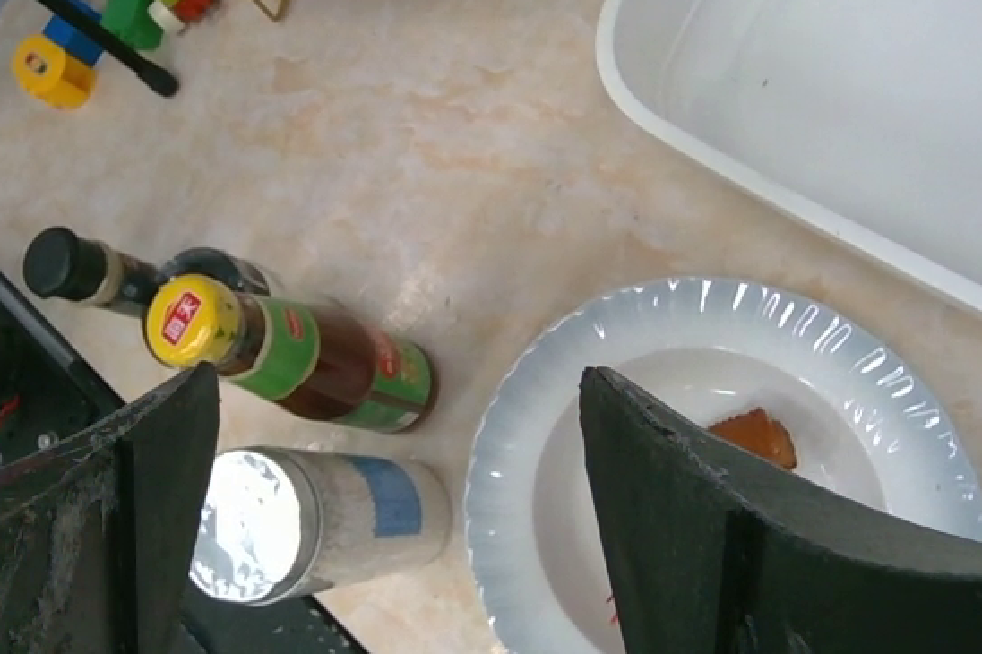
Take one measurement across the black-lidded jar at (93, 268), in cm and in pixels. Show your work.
Actual size ≈ 3.6 cm
Edge pixels: (80, 304), (103, 243)
Size in the image = √((103 - 80)² + (304 - 243)²) = 65 px
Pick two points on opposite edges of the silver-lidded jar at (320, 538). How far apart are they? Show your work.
Actual size ≈ 5.3 cm
Edge pixels: (316, 592), (328, 454)
Size in the image = √((328 - 316)² + (592 - 454)²) = 139 px
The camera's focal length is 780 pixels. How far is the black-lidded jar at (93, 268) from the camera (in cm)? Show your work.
Depth = focal length · actual size / size in the image = 780 · 3.6 / 65 = 43.2 cm
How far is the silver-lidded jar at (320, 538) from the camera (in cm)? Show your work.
Depth = focal length · actual size / size in the image = 780 · 5.3 / 139 = 29.7 cm
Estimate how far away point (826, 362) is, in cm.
32.8
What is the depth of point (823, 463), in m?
0.33
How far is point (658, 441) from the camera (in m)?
0.10
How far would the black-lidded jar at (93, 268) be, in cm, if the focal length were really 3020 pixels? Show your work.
Depth = focal length · actual size / size in the image = 3020 · 3.6 / 65 = 167.3 cm
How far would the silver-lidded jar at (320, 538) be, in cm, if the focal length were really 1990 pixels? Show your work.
Depth = focal length · actual size / size in the image = 1990 · 5.3 / 139 = 75.9 cm
